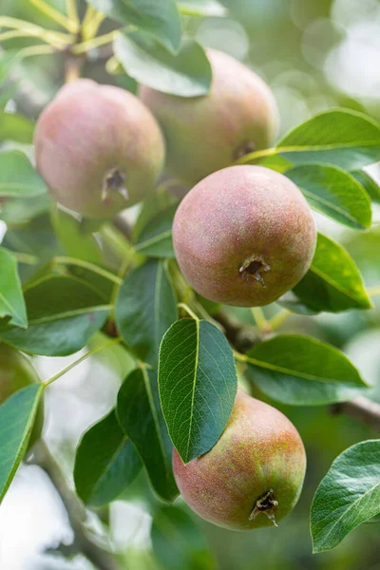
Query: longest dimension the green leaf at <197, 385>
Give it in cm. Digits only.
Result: 5.9
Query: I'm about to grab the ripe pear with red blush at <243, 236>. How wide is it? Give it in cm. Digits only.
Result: 6.2
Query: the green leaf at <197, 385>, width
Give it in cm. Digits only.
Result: 3.4
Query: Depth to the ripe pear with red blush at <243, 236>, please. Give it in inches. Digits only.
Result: 16.4
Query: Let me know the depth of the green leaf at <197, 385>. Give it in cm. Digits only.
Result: 42.8
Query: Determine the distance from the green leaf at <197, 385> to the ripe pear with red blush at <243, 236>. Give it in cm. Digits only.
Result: 6.9
